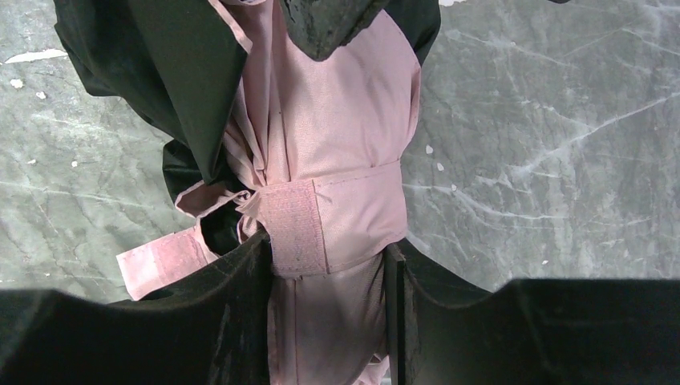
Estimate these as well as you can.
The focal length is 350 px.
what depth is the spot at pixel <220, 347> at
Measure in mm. 74
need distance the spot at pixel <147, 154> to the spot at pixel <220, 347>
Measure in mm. 107
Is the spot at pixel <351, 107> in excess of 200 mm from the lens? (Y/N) N
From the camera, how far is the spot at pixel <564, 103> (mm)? 188
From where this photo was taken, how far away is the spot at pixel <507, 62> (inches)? 7.0
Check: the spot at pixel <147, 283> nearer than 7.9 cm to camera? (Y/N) N
